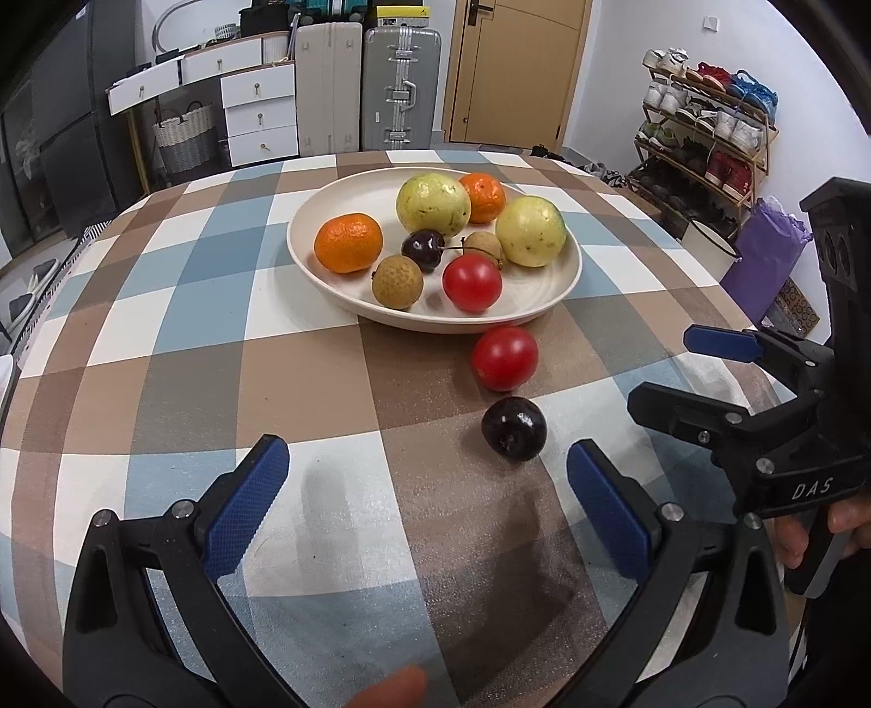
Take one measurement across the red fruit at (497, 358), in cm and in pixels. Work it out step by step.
Real span ~ 3.5 cm
Edges: (471, 358), (538, 358)
Span in the image = 538 - 471 = 67 px
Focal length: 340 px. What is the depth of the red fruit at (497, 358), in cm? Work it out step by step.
Depth = focal length * real span / span in the image = 340 * 3.5 / 67 = 17.8 cm
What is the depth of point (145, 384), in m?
0.16
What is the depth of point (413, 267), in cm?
19.9
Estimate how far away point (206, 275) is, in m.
0.23
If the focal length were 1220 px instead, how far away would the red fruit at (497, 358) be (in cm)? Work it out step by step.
Depth = focal length * real span / span in the image = 1220 * 3.5 / 67 = 63.7 cm
